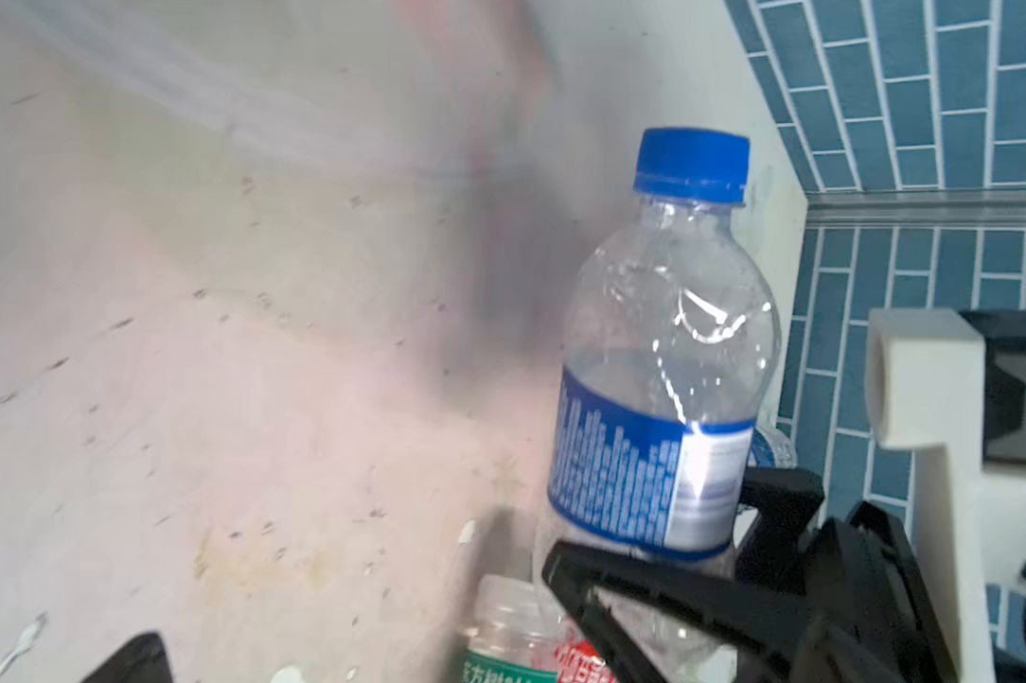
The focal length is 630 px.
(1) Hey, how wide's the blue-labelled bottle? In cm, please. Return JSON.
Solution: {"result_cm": 6.1}
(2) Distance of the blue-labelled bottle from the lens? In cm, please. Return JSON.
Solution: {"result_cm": 17.8}
